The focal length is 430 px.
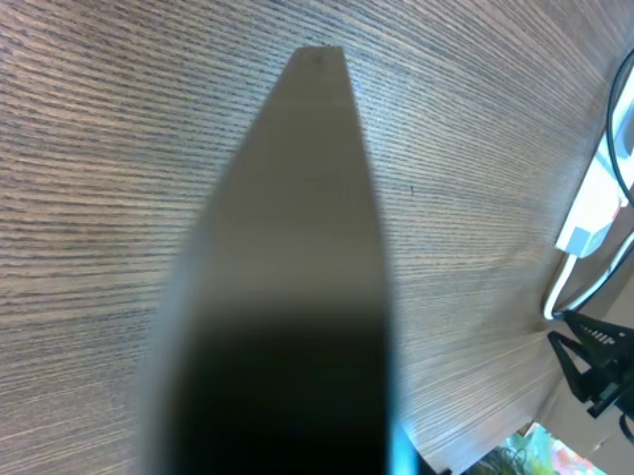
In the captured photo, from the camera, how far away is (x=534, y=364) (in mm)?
577

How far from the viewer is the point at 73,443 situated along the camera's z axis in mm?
158

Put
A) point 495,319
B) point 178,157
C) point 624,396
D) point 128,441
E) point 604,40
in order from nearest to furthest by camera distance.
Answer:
point 178,157 → point 128,441 → point 604,40 → point 495,319 → point 624,396

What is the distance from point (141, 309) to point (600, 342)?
492 millimetres

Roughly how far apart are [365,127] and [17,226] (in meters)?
0.120

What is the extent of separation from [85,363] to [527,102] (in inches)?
9.70

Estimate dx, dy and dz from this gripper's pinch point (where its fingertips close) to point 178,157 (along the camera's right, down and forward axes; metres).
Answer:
(-0.044, -0.058, 0.035)

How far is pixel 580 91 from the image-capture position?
0.269 m

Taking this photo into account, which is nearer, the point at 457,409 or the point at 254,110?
the point at 254,110

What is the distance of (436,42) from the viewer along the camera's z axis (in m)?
0.171

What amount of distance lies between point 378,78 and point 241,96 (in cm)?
5.8

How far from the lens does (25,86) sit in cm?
10.0

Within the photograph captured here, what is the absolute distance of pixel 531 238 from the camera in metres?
0.339

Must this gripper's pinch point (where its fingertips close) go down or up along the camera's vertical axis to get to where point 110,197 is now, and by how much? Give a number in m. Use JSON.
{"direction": "up", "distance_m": 0.045}

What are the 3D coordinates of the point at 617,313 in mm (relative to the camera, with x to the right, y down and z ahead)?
(546, 138, 753)

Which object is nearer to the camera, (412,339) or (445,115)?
(445,115)

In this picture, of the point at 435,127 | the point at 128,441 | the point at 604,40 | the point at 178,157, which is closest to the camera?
the point at 178,157

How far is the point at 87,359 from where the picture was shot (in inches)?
5.70

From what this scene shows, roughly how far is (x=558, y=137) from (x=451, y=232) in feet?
0.353

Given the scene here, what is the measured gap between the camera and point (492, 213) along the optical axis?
27.5 cm

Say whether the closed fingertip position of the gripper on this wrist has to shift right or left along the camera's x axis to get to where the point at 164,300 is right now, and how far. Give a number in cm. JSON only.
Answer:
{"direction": "left", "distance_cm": 5.6}

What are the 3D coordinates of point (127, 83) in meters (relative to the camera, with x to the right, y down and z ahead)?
(-0.049, -0.040, 0.112)

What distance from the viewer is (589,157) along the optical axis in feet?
1.097

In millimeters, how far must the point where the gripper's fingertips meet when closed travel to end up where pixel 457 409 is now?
413

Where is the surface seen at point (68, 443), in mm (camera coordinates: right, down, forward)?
(-91, 75, 157)

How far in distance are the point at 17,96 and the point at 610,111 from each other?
362 millimetres

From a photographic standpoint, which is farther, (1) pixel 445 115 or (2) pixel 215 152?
(1) pixel 445 115
